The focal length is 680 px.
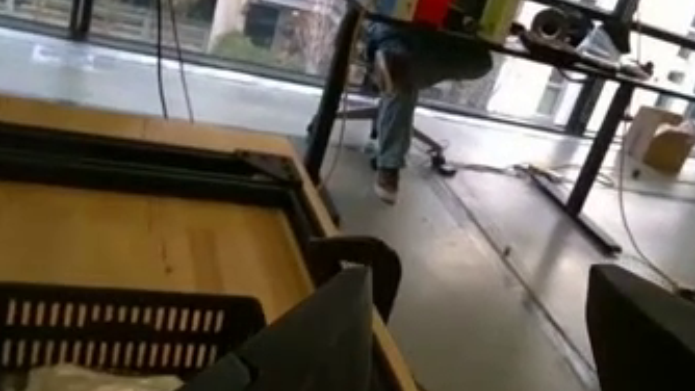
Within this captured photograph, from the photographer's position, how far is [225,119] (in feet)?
10.03

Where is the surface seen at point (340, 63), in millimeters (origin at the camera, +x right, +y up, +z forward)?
(-19, 483, 2463)

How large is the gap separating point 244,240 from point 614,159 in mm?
4000

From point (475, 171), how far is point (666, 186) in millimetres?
1497

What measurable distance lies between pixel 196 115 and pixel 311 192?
2.45 metres

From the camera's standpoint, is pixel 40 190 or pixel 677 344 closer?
pixel 677 344

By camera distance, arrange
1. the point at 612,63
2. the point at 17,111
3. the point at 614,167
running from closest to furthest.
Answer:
1. the point at 17,111
2. the point at 612,63
3. the point at 614,167

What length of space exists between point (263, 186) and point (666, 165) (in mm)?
4373

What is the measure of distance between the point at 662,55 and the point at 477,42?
268.9 centimetres

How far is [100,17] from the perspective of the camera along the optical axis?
349.6 centimetres

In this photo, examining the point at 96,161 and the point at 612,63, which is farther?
the point at 612,63

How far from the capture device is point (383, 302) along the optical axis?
0.58 meters

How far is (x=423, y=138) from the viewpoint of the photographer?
11.467 ft

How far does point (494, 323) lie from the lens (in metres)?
2.21

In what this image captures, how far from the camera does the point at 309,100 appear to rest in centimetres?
359.9

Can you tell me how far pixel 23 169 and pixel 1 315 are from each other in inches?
9.20

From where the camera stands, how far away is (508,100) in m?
4.12

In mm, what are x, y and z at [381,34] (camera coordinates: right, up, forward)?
(146, 654, 2712)

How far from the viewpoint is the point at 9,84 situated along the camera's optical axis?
279.5cm

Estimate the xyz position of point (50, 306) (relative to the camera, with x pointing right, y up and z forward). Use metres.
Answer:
(-0.161, -0.061, 0.392)

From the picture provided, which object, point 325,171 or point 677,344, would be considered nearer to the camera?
point 677,344

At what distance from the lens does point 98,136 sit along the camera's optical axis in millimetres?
666

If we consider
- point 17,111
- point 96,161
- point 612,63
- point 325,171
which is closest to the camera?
point 96,161
